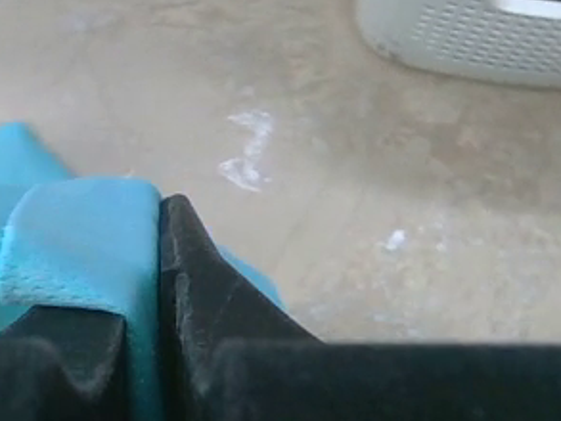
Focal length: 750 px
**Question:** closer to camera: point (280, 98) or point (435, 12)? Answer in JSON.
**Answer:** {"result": "point (435, 12)"}

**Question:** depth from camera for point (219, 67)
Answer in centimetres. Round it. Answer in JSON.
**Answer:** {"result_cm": 55}

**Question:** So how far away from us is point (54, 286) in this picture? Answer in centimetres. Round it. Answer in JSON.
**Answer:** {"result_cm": 9}

